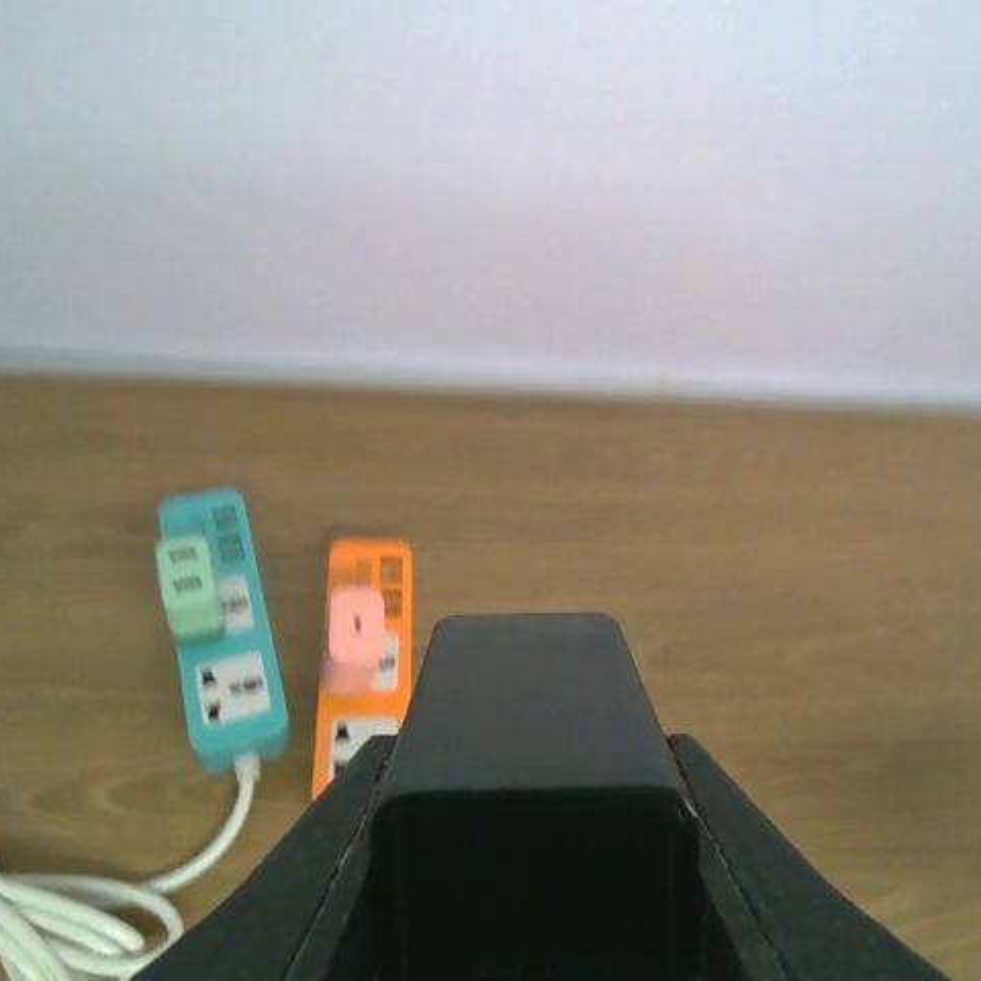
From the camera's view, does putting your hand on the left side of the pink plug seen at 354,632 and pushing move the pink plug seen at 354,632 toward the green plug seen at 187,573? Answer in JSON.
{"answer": "no"}
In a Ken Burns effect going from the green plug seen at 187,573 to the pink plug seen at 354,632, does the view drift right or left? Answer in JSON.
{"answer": "right"}
